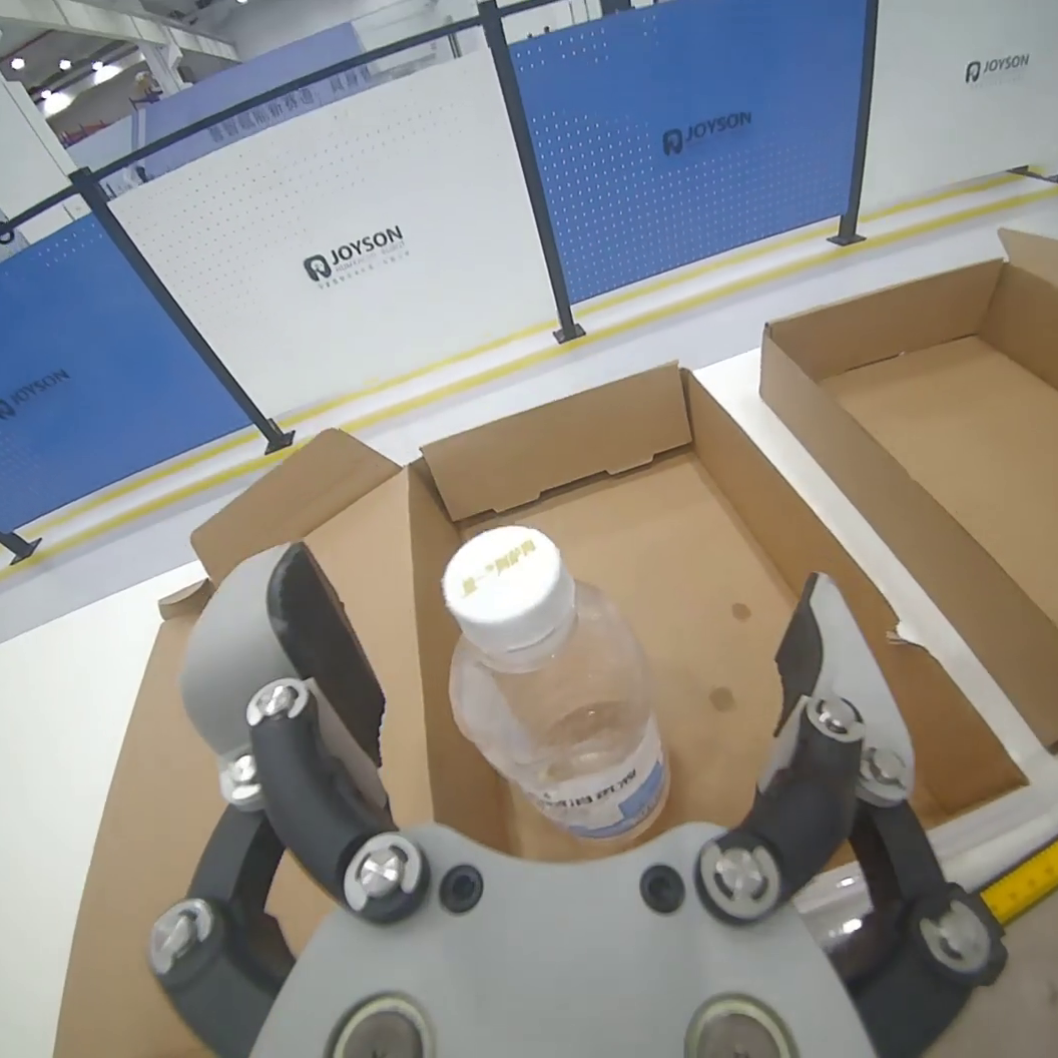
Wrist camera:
I'm curious how wide the white cap is. Approximately 1.1 inches.
